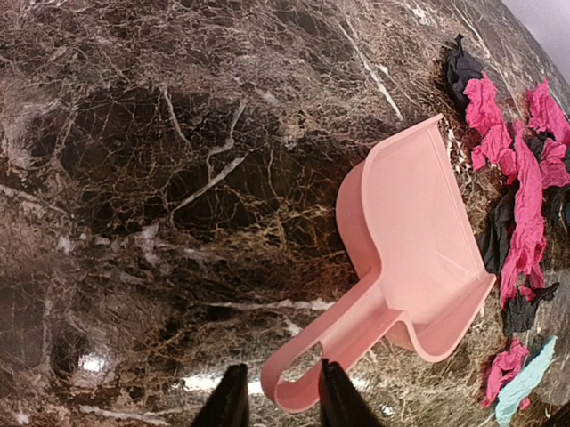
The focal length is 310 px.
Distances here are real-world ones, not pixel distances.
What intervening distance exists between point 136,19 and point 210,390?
0.21m

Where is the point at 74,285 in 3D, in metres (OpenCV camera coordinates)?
(-0.097, 0.034, 0.121)

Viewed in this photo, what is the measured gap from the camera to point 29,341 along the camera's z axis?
10.8cm

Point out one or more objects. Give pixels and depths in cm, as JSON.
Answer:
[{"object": "dustpan", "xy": [419, 258], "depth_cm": 18.6}]

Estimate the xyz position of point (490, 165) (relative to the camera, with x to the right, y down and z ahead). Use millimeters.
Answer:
(200, -46, 236)

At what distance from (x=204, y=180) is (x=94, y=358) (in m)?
0.11

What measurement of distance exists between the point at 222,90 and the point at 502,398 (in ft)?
1.22

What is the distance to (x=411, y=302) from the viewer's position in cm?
18.1

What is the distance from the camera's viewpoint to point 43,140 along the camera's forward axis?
0.12m

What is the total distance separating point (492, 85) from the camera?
225mm

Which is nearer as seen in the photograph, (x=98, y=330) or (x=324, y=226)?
(x=98, y=330)

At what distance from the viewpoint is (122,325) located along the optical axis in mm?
127

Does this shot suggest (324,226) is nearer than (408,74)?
Yes

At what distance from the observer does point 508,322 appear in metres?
0.22

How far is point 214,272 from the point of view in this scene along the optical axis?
0.14 m

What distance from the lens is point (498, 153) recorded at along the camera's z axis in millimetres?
216

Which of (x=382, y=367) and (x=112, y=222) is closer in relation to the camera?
(x=112, y=222)

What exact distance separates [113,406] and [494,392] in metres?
0.31
